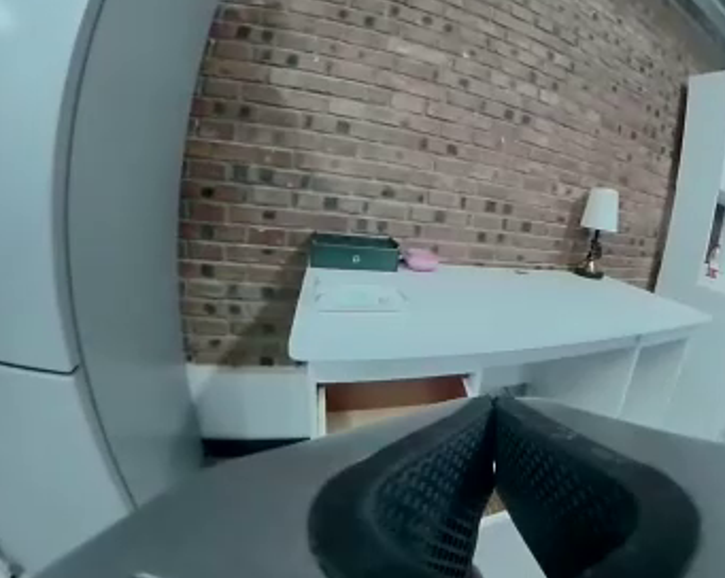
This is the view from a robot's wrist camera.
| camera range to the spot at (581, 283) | 102.6cm |
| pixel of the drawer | (385, 396) |
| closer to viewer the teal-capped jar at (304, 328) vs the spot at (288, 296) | No teal-capped jar visible |
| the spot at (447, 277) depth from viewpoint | 98.3cm |
